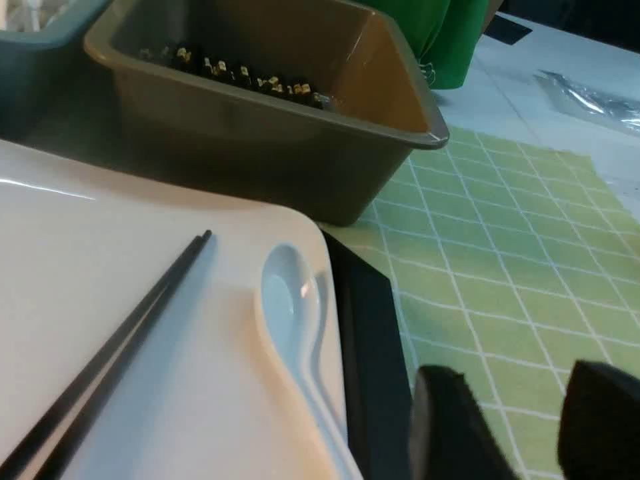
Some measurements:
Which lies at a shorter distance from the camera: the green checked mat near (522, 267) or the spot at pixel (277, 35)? green checked mat near (522, 267)
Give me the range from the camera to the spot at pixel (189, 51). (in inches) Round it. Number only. 23
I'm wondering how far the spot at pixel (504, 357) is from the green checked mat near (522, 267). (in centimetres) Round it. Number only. 11
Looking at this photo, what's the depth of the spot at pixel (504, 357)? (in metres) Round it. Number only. 0.37
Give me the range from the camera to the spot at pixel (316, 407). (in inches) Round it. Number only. 10
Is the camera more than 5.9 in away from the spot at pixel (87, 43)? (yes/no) yes
